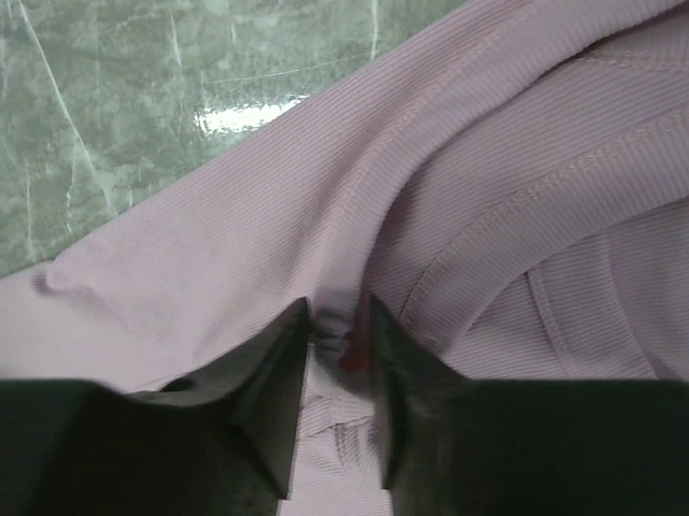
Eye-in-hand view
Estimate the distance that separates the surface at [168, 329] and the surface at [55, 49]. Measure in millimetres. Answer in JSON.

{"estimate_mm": 126}

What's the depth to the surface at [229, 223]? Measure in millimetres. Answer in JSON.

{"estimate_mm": 168}

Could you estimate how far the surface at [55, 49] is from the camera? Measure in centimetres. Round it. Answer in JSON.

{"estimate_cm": 17}

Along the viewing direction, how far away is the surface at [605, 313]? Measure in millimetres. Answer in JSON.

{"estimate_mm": 141}

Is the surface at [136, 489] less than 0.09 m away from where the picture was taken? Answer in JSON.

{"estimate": true}

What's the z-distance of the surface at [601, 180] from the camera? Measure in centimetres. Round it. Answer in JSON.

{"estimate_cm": 12}

